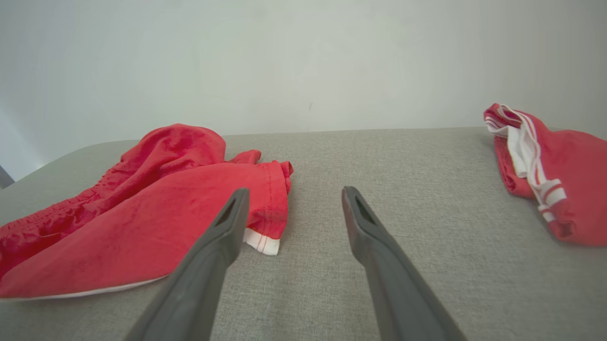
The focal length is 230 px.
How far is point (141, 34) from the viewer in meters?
0.540

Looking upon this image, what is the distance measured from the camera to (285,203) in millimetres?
193

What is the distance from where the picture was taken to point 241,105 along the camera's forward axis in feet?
1.932

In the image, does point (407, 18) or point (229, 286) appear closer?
point (229, 286)

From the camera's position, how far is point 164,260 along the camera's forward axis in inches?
7.34

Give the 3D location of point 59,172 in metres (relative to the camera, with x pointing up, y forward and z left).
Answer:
(0.029, 0.412, 0.450)

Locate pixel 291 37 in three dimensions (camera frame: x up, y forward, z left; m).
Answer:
(0.318, 0.485, 0.025)

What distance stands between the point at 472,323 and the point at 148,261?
0.238 metres

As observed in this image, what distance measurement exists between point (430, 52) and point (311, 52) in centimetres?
23.8

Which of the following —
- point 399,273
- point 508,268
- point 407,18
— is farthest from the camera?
point 407,18

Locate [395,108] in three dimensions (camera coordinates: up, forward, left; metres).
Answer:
(0.180, 0.522, -0.207)

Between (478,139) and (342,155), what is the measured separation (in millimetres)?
203

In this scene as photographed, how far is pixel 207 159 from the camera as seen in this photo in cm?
26.6

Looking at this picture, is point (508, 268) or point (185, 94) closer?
point (508, 268)

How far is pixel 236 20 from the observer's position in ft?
1.599

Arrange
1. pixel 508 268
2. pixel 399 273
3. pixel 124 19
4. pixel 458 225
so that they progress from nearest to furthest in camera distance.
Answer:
1. pixel 399 273
2. pixel 508 268
3. pixel 458 225
4. pixel 124 19

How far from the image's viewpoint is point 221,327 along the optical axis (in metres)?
0.158

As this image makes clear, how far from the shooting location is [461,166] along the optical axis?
27.0cm

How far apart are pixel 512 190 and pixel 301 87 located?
44.5 centimetres

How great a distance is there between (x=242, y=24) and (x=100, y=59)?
1.371ft

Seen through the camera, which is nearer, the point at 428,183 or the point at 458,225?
the point at 458,225

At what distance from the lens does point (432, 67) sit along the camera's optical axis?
46.4cm

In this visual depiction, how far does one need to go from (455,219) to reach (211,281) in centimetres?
21.4
